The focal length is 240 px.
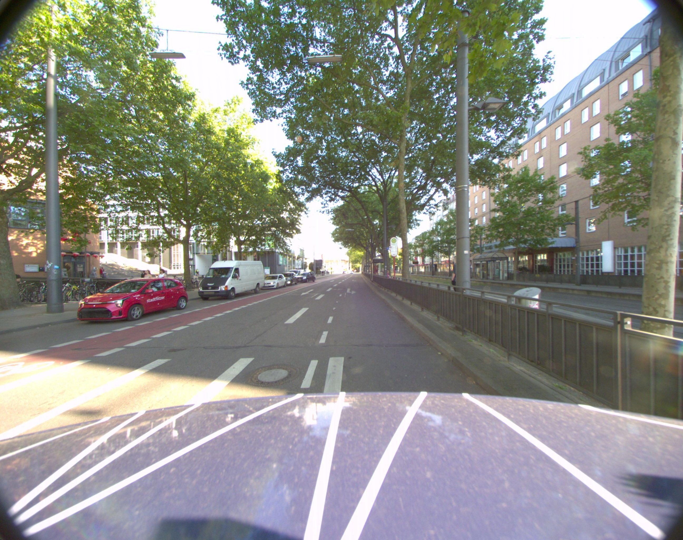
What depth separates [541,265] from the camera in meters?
35.5

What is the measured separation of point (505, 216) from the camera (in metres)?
23.5

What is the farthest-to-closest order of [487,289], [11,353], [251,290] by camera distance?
[487,289]
[251,290]
[11,353]

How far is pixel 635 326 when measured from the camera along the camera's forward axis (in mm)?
6964

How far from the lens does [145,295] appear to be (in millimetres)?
8799

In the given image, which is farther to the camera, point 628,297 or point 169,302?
point 628,297

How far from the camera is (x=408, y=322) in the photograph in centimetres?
692

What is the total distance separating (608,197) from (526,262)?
107ft

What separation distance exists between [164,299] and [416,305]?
32.4ft

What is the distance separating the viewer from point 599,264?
93.5 feet

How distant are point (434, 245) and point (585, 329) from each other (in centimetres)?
4773

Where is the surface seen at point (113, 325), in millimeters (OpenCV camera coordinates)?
(-7898, 1799, 8248)

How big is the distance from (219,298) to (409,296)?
35.9ft

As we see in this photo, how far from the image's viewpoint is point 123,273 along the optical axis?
44878mm

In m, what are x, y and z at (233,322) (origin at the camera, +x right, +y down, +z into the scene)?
(-3.73, 1.72, 8.22)

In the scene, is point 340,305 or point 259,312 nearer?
point 259,312

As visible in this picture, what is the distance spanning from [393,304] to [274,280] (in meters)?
16.2

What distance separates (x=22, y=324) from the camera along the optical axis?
8.05 meters

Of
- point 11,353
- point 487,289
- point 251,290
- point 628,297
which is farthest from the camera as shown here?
point 487,289

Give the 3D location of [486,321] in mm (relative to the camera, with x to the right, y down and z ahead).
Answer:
(2376, 796, 3962)

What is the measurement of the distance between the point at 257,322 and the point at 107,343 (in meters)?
3.72

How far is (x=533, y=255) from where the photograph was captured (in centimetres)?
3869

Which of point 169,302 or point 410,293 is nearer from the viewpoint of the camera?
point 410,293
